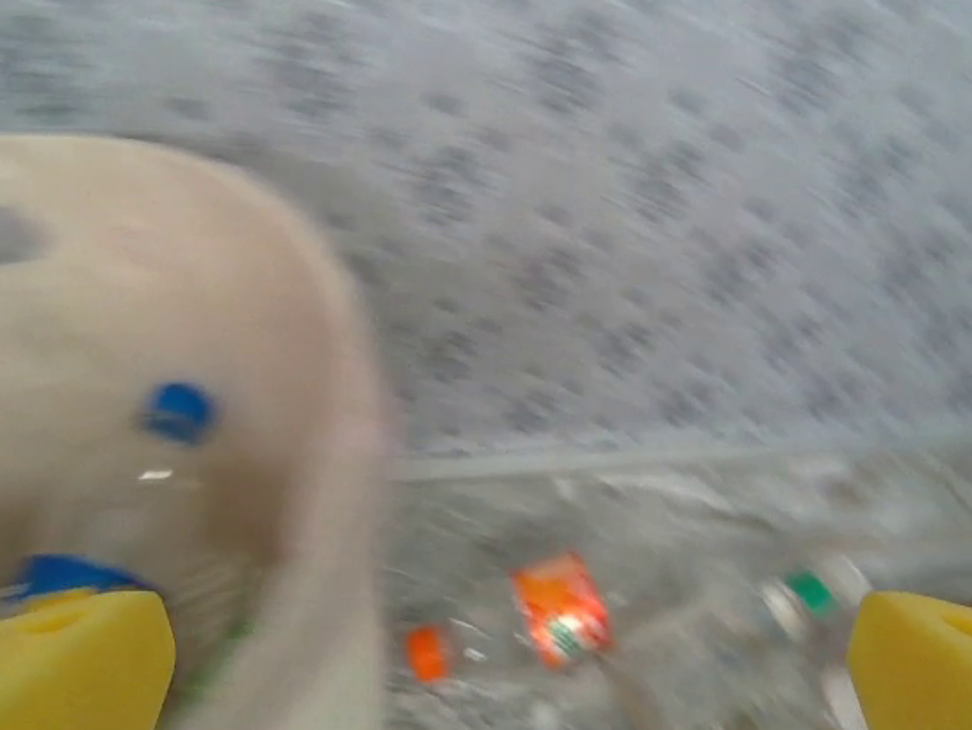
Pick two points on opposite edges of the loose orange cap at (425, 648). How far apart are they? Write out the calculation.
Physical size ~ 3.2 cm
Edge pixels: (423, 625), (430, 682)
Size in pixels = sqrt((430 - 423)**2 + (682 - 625)**2) = 57 px
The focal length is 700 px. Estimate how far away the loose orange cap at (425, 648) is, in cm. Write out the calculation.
Distance = focal length * physical size / size in pixels = 700 * 3.2 / 57 = 39.3 cm
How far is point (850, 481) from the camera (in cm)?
52.0
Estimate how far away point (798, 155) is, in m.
0.361
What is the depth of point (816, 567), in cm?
42.7
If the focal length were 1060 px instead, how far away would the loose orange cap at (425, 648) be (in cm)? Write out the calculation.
Distance = focal length * physical size / size in pixels = 1060 * 3.2 / 57 = 59.5 cm
